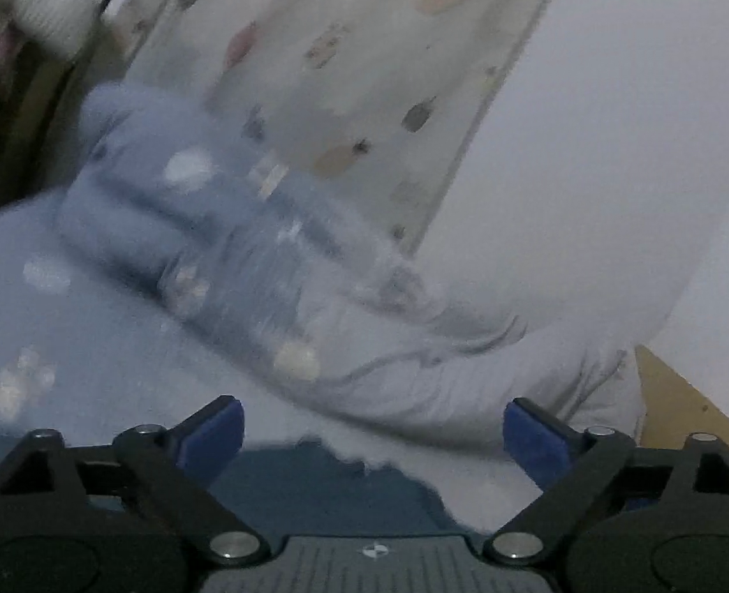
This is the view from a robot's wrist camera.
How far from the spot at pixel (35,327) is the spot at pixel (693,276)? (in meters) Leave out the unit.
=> 1.949
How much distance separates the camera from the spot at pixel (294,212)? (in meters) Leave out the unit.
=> 0.951
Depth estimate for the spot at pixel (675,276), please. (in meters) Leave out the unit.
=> 1.495
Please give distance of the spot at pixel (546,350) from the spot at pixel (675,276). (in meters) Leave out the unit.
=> 0.915
